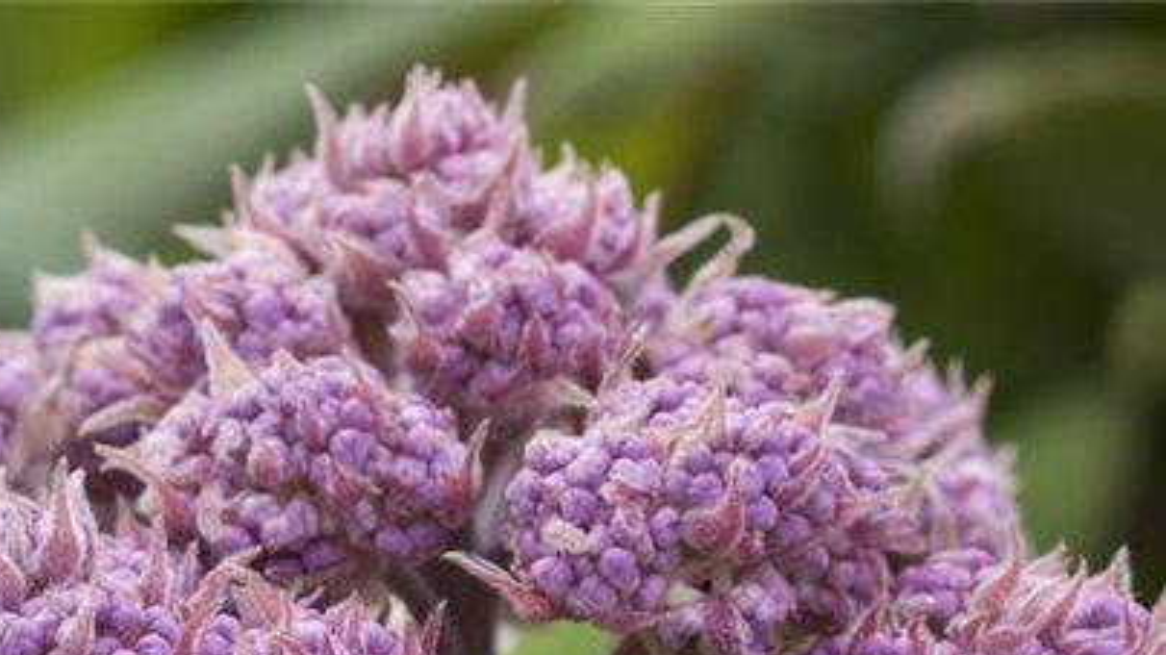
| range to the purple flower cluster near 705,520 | 337 mm |
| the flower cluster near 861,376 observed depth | 368 mm |
